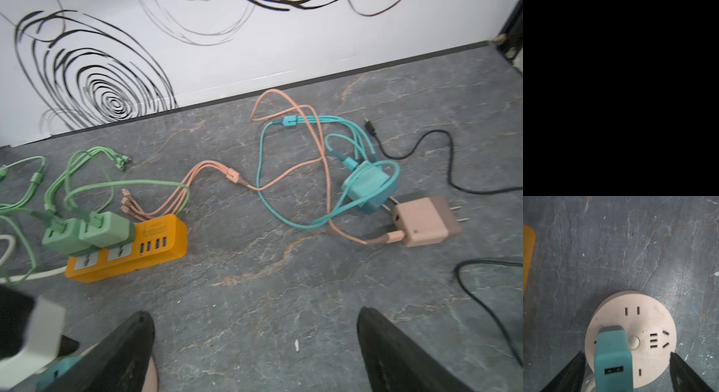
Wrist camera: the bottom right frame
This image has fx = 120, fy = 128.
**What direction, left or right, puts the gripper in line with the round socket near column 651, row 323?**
right

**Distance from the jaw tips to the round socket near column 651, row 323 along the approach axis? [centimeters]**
3.6

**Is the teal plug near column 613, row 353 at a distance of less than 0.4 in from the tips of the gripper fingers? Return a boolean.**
false

